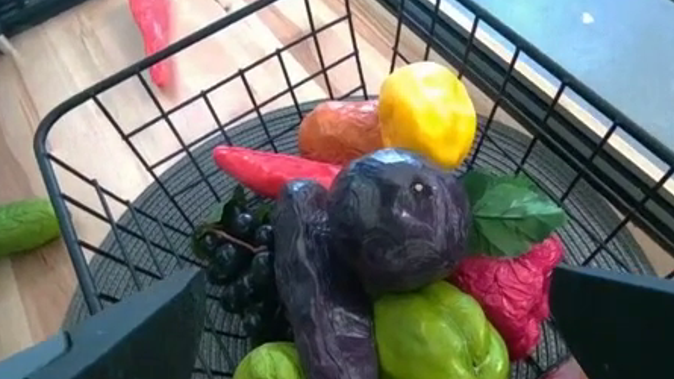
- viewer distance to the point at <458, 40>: 15.8 inches
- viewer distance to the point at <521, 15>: 63.9 inches
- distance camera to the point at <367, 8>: 17.6 inches
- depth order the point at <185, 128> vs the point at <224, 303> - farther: the point at <185, 128>
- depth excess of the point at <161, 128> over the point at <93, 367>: 13.2 inches
